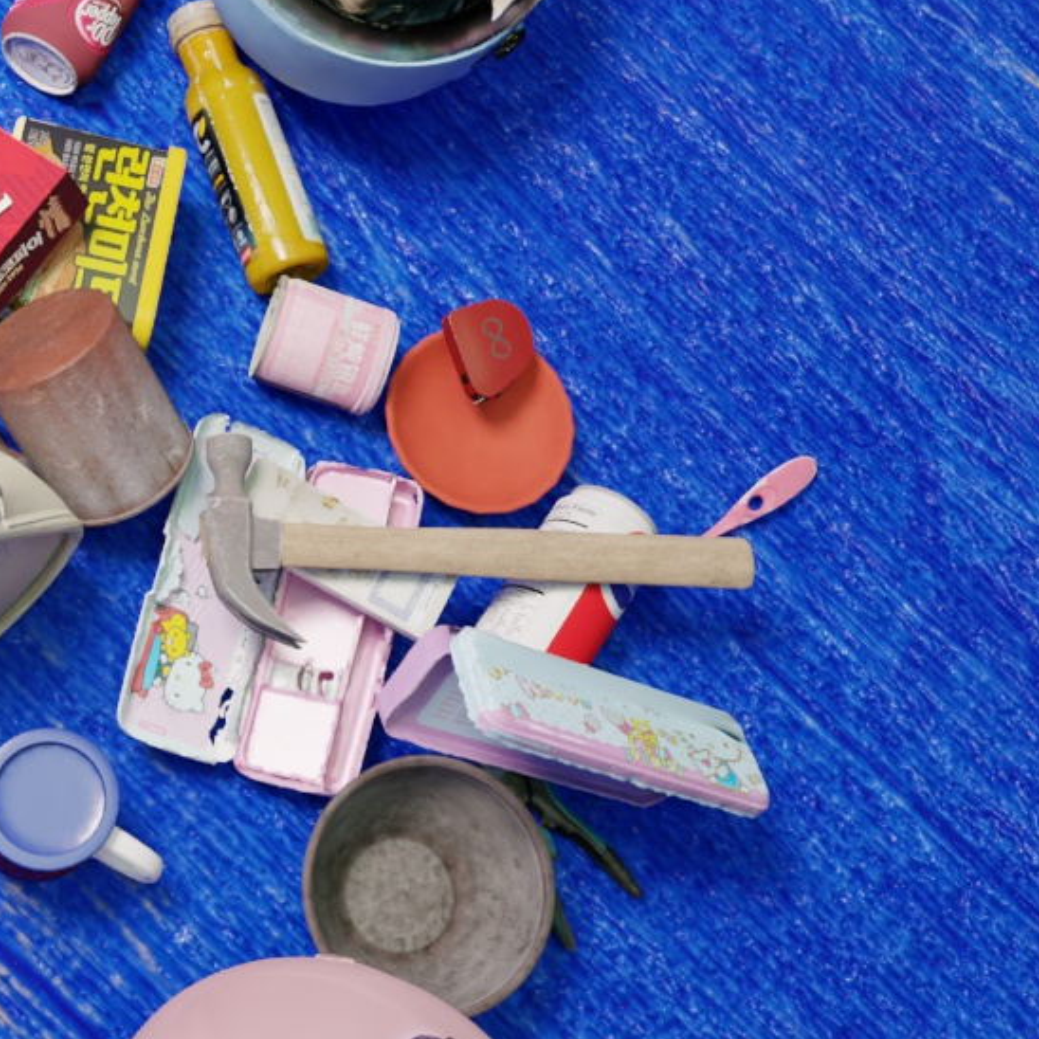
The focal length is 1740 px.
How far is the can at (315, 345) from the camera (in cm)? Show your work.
Edge pixels: (261, 323), (391, 368)
True size across the view ≈ 8.4 cm
Size in the image = √((391 − 261)² + (368 − 323)²) = 138 px
Depth = focal length × true size / size in the image = 1740 × 8.4 / 138 = 105.9 cm
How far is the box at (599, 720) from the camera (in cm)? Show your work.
Edge pixels: (387, 685), (767, 786)
True size across the view ≈ 22.0 cm
Size in the image = √((767 − 387)² + (786 − 685)²) = 393 px
Depth = focal length × true size / size in the image = 1740 × 22.0 / 393 = 97.4 cm
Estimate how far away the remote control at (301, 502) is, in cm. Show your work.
Edge pixels: (247, 479), (455, 584)
True size across the view ≈ 13.4 cm
Size in the image = √((455 − 247)² + (584 − 479)²) = 233 px
Depth = focal length × true size / size in the image = 1740 × 13.4 / 233 = 100.1 cm
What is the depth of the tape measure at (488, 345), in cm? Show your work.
Edge pixels: (466, 305), (497, 397)
True size across the view ≈ 6.0 cm
Size in the image = √((497 − 466)² + (397 − 305)²) = 97 px
Depth = focal length × true size / size in the image = 1740 × 6.0 / 97 = 107.6 cm
